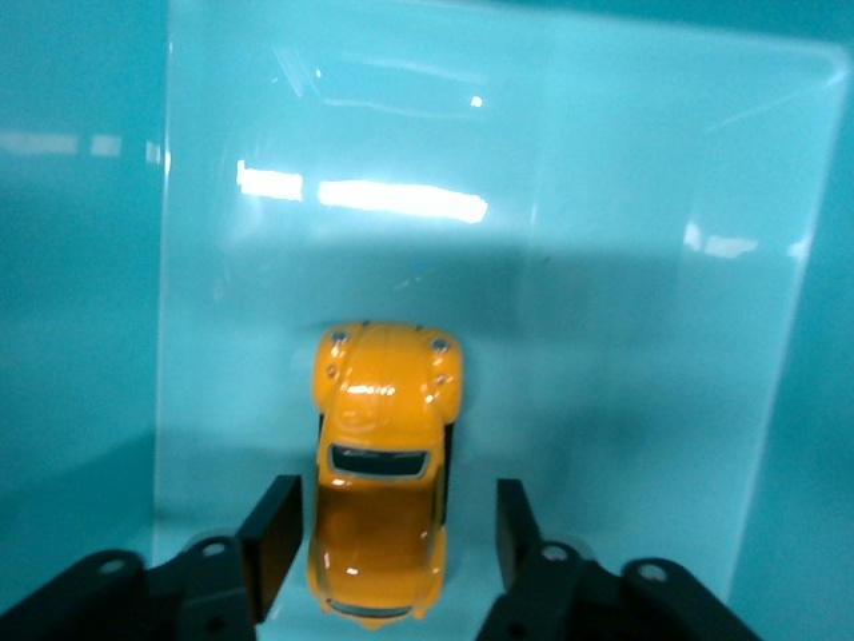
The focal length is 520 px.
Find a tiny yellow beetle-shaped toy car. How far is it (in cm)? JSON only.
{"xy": [380, 466], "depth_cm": 15.7}
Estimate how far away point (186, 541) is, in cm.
20.1
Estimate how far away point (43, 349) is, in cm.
13.3
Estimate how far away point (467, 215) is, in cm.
18.0
